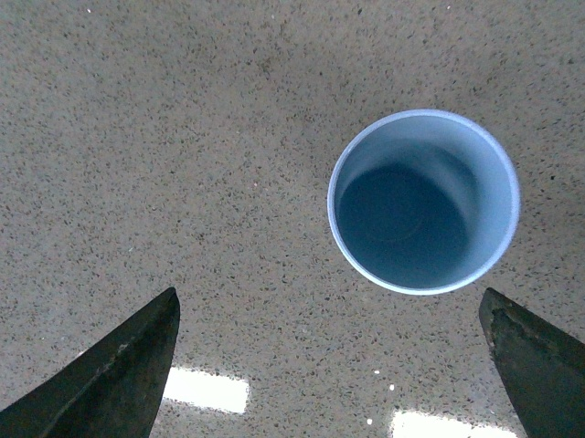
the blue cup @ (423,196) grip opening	8 cm
